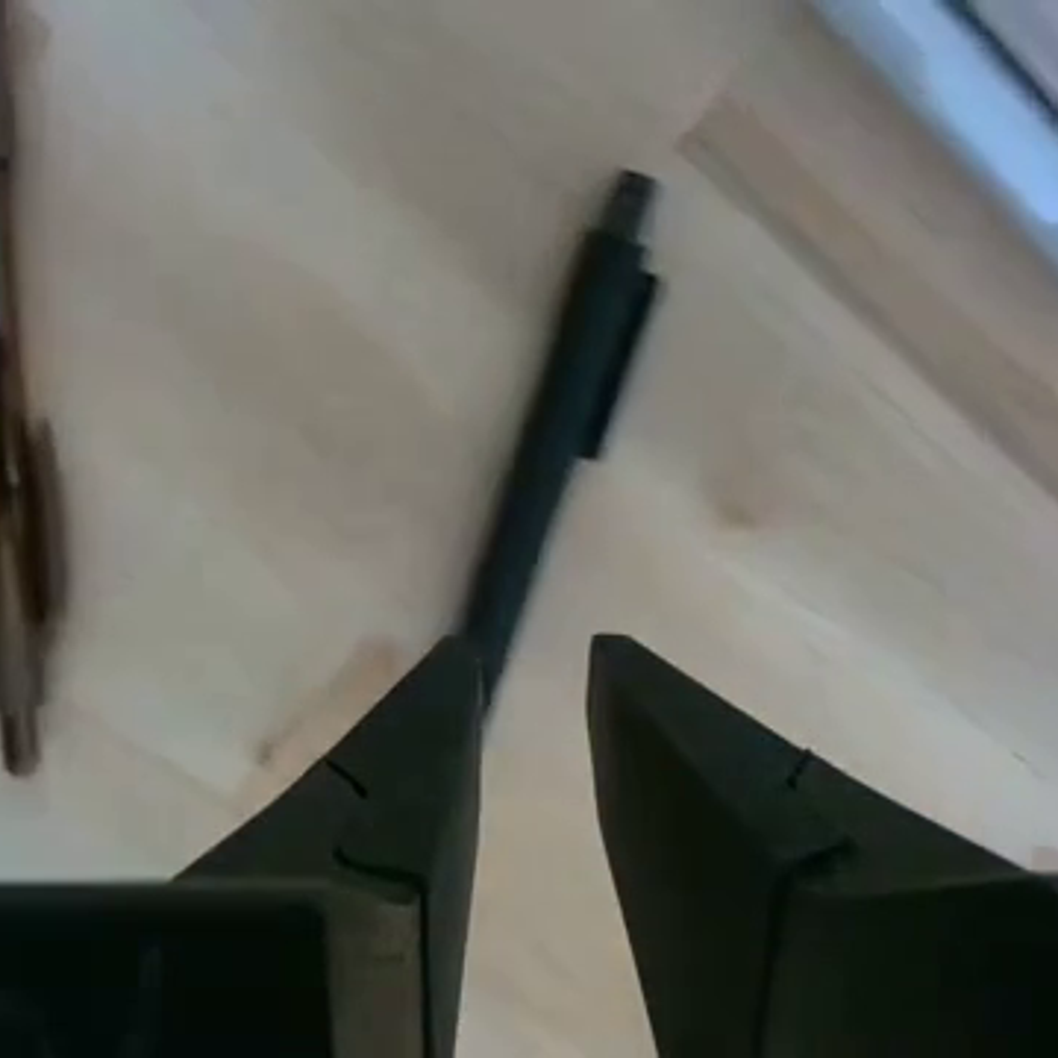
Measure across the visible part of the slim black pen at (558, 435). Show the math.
True span ≈ 1.3 cm
Edge pixels: (525, 425), (601, 450)
Span in pixels = √((601 − 525)² + (450 − 425)²) = 80 px
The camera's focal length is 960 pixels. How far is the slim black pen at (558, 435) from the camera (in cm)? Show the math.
Depth = focal length × true span / span in pixels = 960 × 1.3 / 80 = 15.6 cm
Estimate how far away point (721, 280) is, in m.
0.147
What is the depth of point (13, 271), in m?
0.147
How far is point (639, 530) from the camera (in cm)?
15.9
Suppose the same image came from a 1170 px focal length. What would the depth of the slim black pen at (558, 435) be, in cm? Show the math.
Depth = focal length × true span / span in pixels = 1170 × 1.3 / 80 = 19.0 cm
